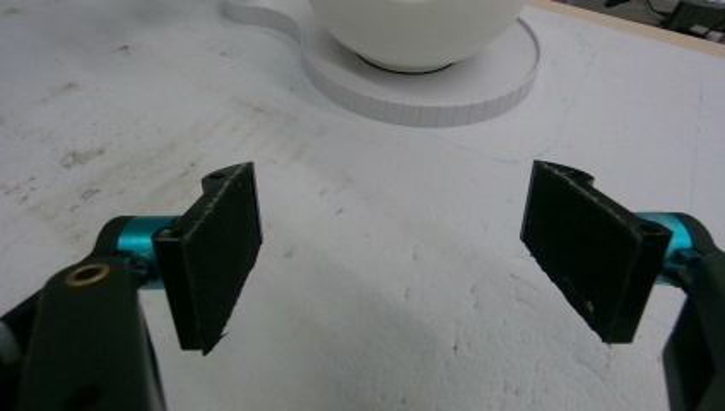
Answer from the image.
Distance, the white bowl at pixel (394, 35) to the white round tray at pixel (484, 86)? 70 millimetres
